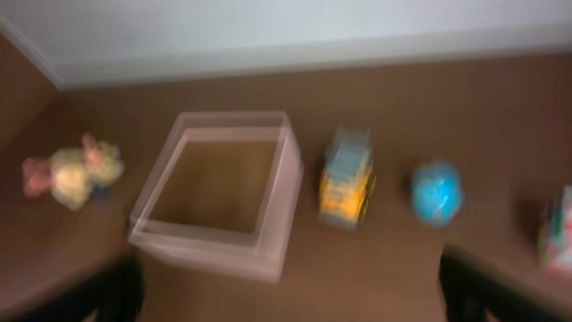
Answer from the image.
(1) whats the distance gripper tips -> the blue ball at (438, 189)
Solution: 0.326 meters
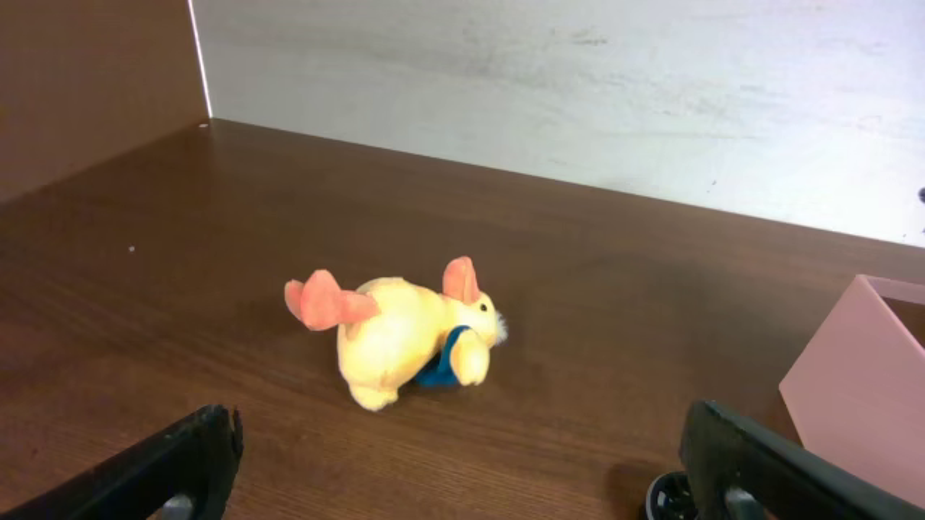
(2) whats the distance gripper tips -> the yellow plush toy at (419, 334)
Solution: 0.186 meters
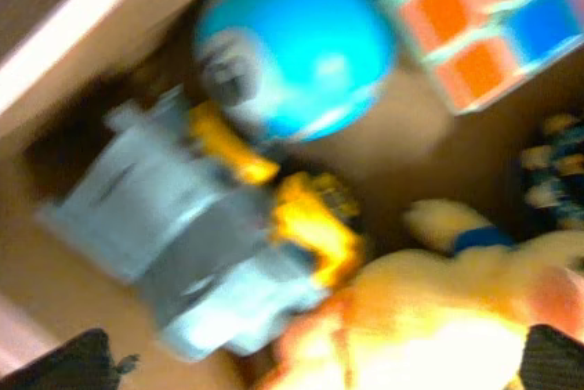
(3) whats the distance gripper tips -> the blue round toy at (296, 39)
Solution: 0.080 meters
